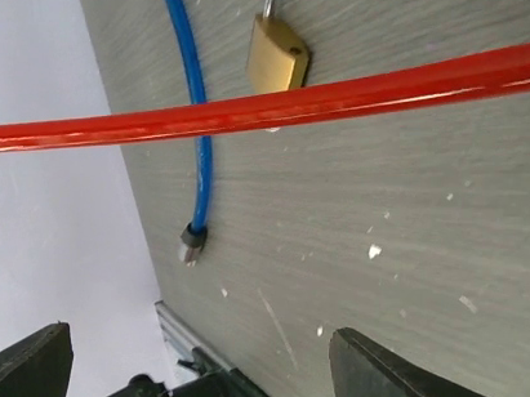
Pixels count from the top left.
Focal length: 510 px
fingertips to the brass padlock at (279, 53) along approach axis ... 19.1 cm
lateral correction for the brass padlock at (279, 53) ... Right
